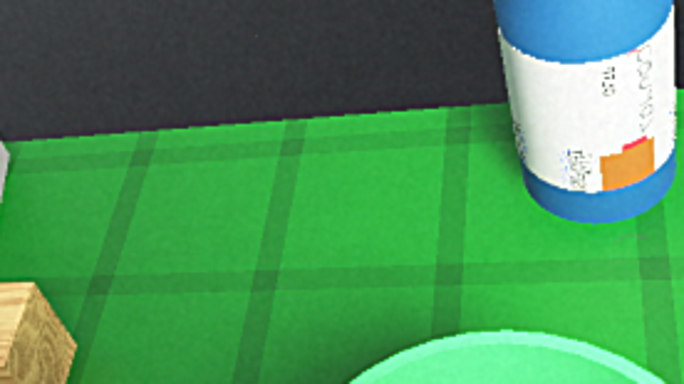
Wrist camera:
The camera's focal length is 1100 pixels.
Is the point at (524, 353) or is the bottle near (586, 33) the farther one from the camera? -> the bottle near (586, 33)
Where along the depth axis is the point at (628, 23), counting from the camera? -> 28.6 cm
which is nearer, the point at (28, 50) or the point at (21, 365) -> the point at (21, 365)
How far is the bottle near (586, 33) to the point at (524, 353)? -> 9.6 cm
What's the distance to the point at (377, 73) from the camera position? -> 169.7 cm
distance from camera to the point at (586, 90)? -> 30.1 cm
